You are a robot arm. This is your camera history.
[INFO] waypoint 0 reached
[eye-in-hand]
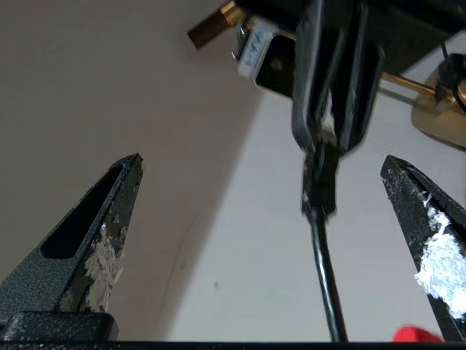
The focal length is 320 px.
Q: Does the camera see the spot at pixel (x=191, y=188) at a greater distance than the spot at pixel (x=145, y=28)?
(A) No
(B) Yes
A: (A) No
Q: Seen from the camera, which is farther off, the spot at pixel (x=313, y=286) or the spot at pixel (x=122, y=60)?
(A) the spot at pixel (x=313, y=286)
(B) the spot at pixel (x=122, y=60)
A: (B) the spot at pixel (x=122, y=60)
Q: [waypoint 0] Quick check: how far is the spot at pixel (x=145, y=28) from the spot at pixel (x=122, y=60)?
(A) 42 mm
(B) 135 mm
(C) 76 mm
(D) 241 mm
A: (C) 76 mm
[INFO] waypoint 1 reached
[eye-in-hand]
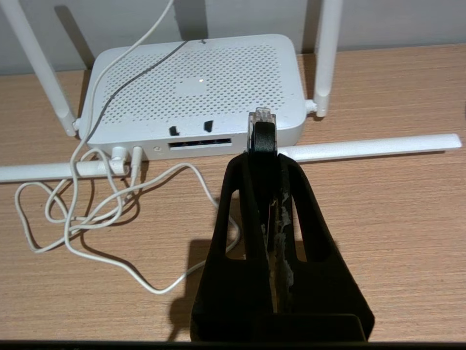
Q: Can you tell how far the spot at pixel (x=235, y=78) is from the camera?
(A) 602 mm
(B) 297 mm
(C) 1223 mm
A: (B) 297 mm
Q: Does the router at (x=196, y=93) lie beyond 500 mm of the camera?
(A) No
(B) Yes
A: (A) No
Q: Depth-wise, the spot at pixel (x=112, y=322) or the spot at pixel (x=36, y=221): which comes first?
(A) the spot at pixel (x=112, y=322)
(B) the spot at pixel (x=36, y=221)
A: (A) the spot at pixel (x=112, y=322)
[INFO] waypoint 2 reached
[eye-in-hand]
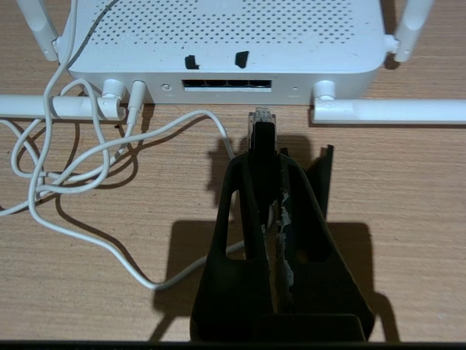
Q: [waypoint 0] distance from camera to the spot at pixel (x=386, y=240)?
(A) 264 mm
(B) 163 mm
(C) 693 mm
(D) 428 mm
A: (D) 428 mm
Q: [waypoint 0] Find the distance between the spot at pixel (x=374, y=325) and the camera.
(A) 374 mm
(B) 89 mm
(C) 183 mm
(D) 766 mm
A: (A) 374 mm
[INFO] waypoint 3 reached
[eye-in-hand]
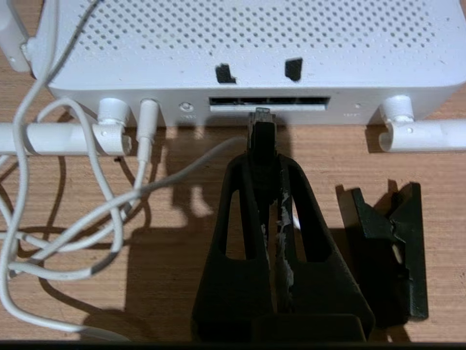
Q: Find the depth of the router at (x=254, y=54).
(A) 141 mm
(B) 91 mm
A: (A) 141 mm
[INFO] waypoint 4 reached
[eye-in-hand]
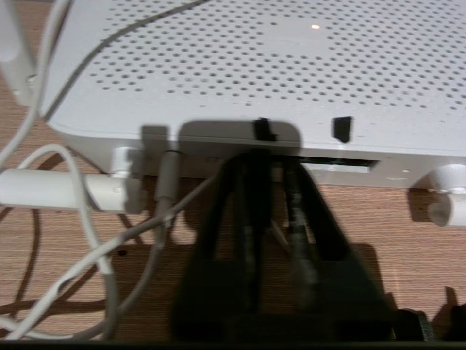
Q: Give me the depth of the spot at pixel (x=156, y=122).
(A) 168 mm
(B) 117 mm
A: (B) 117 mm
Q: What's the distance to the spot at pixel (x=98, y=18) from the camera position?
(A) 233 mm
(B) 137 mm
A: (B) 137 mm
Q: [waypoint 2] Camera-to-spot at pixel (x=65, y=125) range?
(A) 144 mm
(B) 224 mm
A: (B) 224 mm
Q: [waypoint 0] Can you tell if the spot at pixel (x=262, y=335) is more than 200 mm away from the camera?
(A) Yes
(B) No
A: (A) Yes
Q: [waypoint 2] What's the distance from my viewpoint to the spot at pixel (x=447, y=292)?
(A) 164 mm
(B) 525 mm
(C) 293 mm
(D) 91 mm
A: (A) 164 mm
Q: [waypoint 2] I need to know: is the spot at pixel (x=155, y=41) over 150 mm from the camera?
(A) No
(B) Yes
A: (B) Yes
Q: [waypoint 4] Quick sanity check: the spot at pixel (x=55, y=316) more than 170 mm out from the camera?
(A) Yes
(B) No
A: (B) No
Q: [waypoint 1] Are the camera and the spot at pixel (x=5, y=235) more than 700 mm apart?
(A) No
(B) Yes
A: (A) No
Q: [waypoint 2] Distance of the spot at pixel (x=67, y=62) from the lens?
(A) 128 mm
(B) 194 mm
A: (B) 194 mm
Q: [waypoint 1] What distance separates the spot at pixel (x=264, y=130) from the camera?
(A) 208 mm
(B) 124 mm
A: (B) 124 mm
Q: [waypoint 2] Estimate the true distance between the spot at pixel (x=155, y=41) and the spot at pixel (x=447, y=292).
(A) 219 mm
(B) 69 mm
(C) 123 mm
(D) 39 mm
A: (A) 219 mm
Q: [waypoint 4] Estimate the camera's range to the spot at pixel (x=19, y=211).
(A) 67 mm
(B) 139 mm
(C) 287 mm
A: (B) 139 mm
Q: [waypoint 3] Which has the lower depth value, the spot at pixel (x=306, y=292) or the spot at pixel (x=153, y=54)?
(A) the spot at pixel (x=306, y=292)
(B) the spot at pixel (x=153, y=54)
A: (A) the spot at pixel (x=306, y=292)
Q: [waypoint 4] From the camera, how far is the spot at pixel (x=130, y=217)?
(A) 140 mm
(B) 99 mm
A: (A) 140 mm
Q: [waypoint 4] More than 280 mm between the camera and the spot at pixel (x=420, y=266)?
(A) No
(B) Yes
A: (A) No
